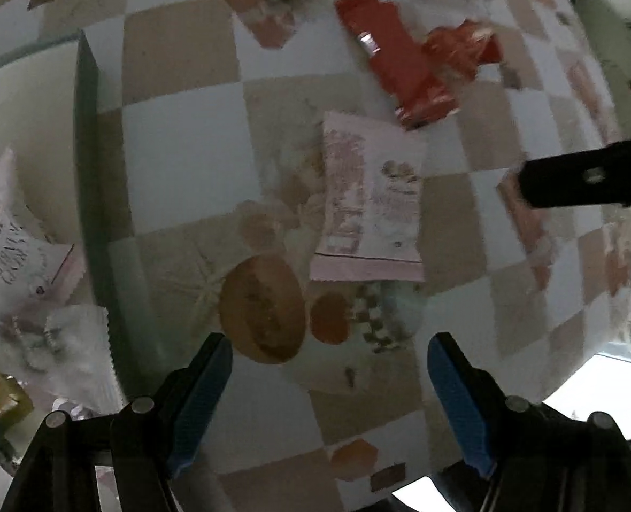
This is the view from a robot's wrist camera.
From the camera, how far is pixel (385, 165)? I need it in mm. It's 151 millimetres away.
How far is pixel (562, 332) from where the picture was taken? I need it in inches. Somewhere near 8.5 inches.
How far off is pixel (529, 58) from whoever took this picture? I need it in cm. 20.9 centimetres from the camera.
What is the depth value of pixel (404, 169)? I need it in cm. It's 15.3 centimetres away.
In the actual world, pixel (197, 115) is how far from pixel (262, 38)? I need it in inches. The distance is about 2.3 inches.
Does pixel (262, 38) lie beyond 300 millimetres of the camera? No
